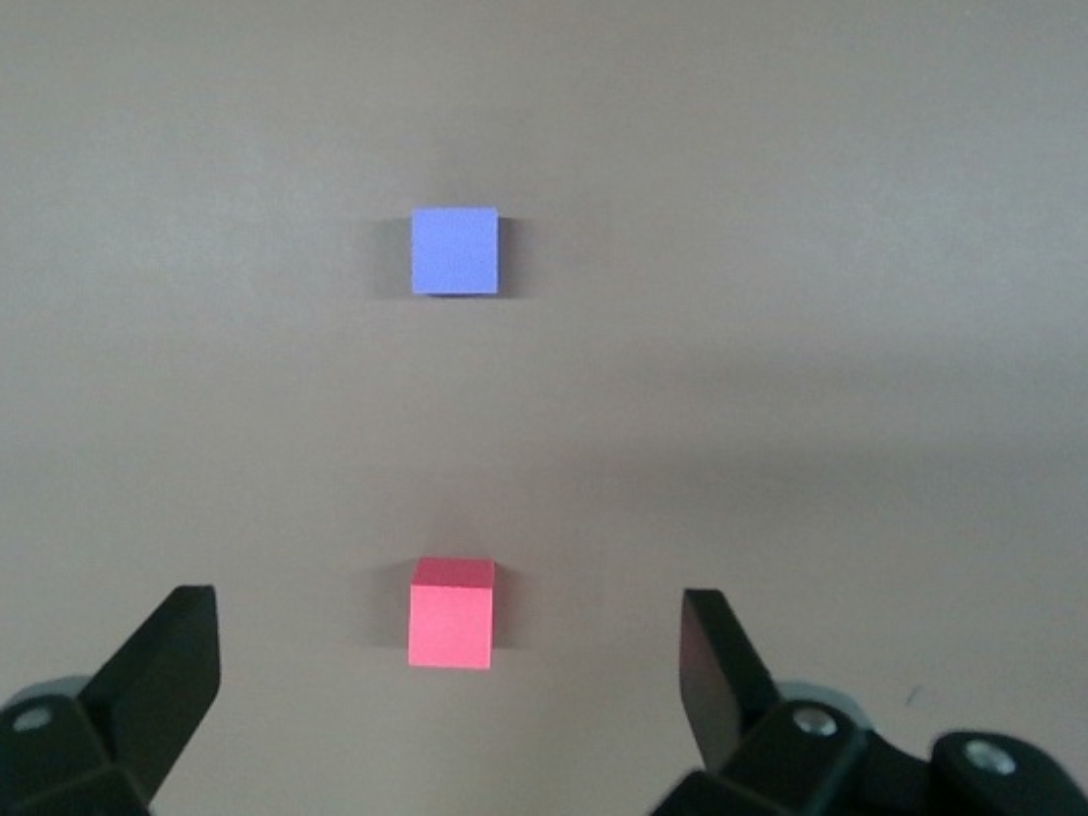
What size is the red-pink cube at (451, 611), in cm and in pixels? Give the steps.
Physical span ≈ 8.0 cm
Opposite edges: (448, 669), (454, 559)
Span in pixels = √((454 − 448)² + (669 − 559)²) = 110 px
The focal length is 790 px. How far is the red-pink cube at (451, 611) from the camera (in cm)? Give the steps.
Distance = focal length × physical span ÷ span in pixels = 790 × 8.0 ÷ 110 = 57.5 cm
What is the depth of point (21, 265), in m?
0.62
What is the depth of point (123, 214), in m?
0.62
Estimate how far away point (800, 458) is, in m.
0.63
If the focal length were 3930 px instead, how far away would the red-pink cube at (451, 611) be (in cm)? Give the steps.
Distance = focal length × physical span ÷ span in pixels = 3930 × 8.0 ÷ 110 = 285.8 cm
